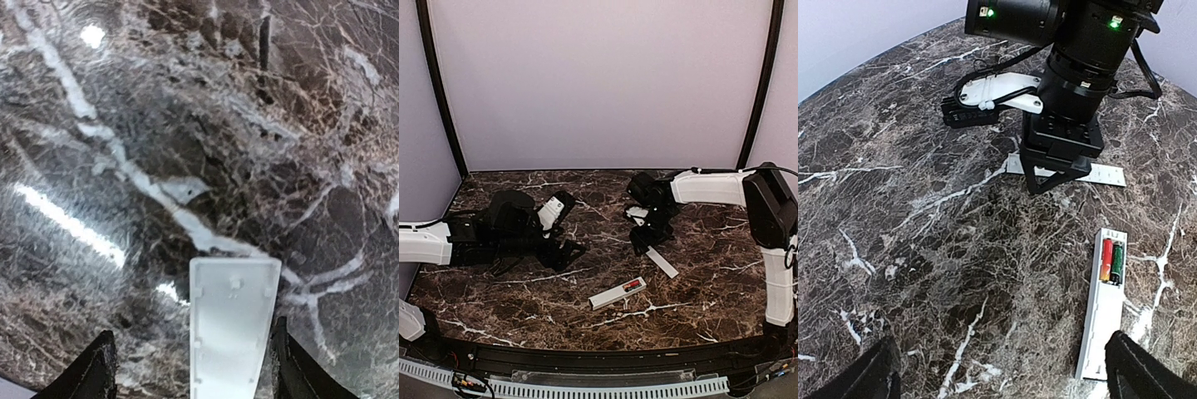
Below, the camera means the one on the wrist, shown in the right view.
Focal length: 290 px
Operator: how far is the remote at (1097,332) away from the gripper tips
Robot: I'd put it at 16 cm.
